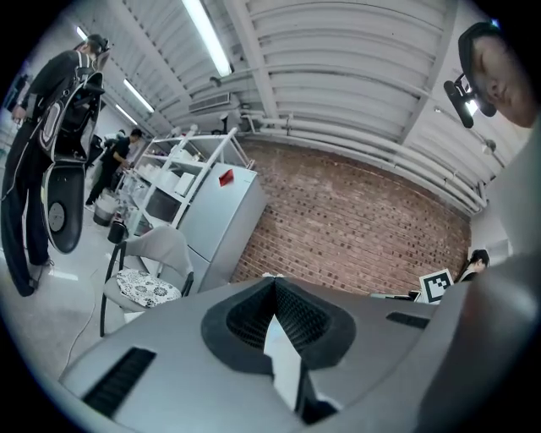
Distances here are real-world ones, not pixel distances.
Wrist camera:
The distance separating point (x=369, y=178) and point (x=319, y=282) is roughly 1.48 meters.
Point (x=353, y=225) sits 1.32 meters from the camera.
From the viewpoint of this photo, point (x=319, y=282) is 1.22 meters away.
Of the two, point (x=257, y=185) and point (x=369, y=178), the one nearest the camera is point (x=257, y=185).
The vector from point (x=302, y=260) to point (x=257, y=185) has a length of 0.91 meters.
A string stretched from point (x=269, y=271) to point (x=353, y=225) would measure 1.10 meters.
